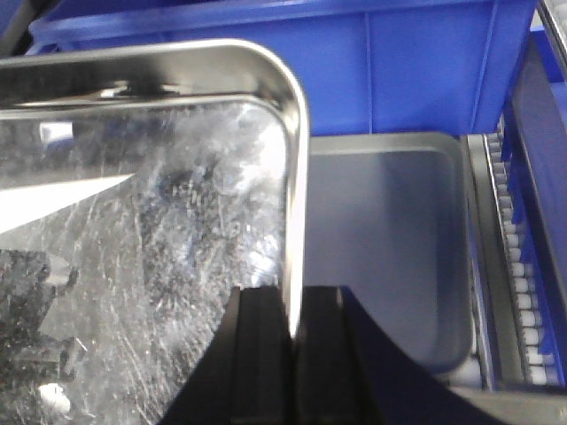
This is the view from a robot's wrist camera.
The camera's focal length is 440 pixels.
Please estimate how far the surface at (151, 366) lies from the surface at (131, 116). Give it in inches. 4.3 inches
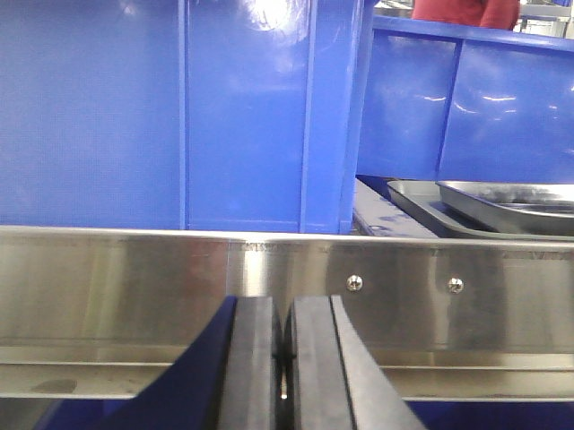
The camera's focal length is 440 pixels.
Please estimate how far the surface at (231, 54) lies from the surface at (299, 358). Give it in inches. 7.9 inches
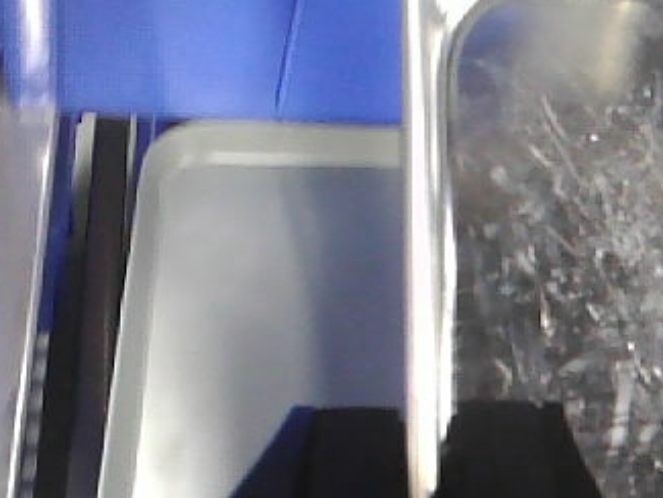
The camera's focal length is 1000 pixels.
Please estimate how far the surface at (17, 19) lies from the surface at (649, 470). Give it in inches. 12.9 inches
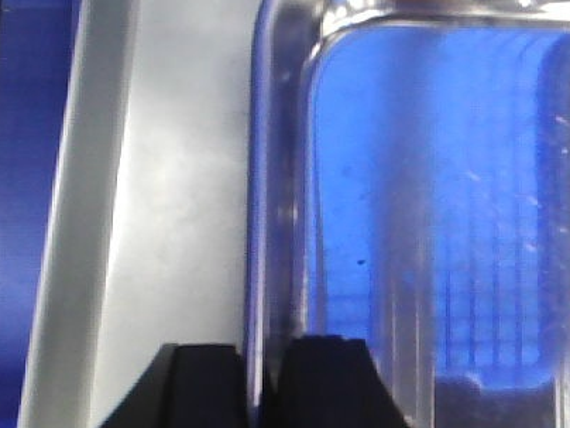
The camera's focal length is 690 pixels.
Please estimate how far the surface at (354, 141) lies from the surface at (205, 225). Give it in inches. 1.6 inches
